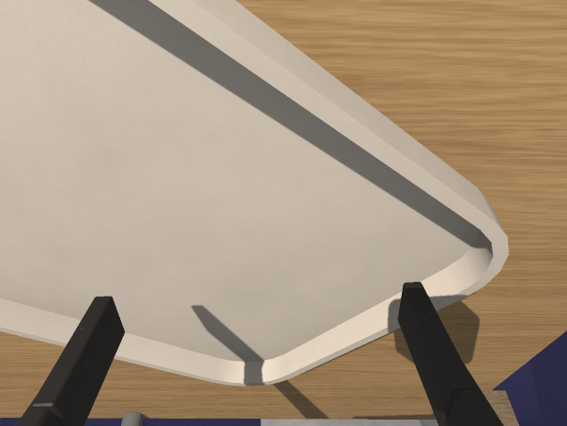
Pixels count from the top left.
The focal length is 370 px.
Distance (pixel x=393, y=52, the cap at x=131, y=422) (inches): 14.5
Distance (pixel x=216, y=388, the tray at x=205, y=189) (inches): 8.7
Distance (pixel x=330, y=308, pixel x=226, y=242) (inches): 2.9
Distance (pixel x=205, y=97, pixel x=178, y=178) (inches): 1.3
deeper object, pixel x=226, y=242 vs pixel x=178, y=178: pixel x=226, y=242
